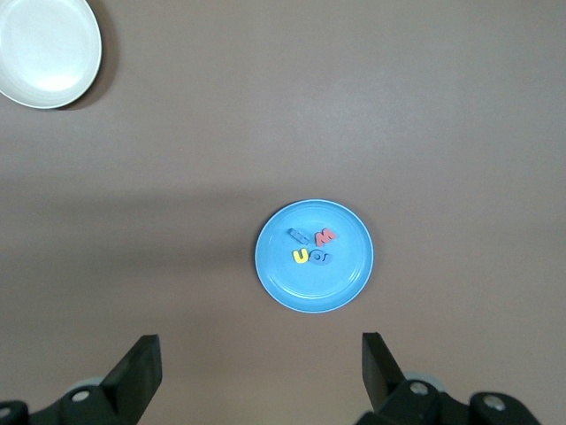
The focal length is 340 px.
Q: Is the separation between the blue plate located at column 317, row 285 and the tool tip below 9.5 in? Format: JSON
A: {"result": false}
